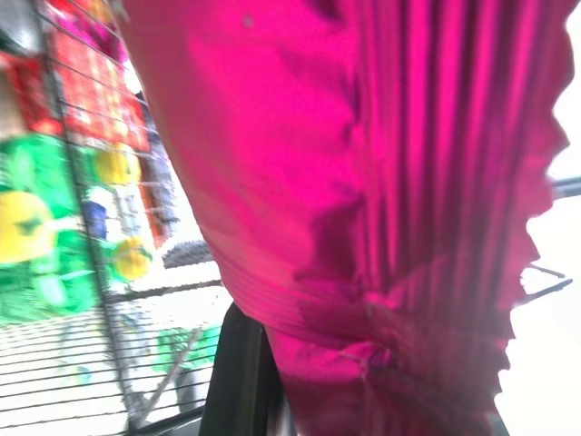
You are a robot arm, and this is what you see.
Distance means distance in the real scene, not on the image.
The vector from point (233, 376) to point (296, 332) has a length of 1.4 cm.
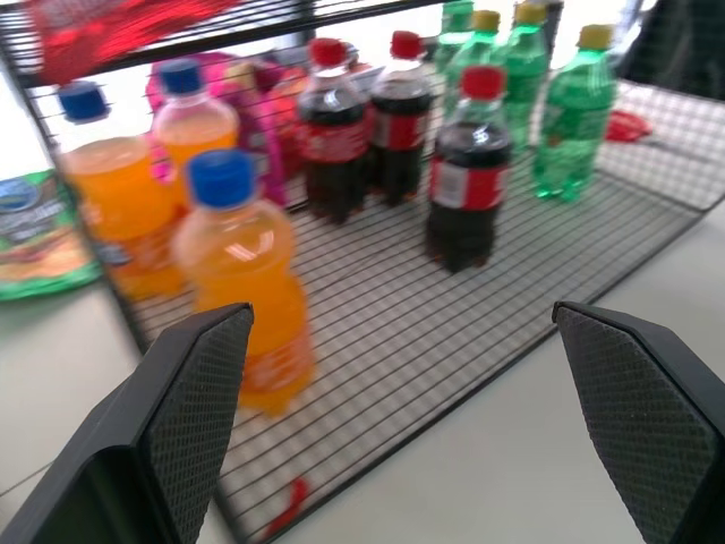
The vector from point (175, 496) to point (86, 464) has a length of 1.5 cm.
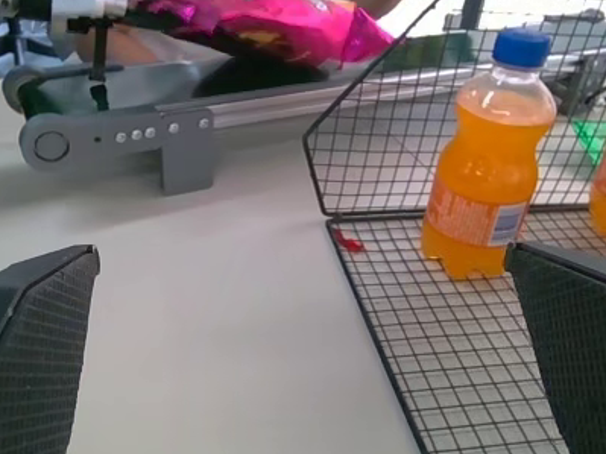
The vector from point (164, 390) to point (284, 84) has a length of 27.6 cm.
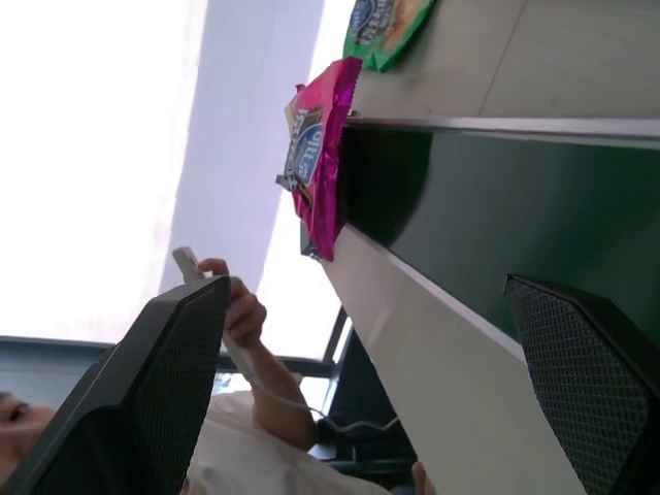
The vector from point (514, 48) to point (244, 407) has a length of 70.3 cm.
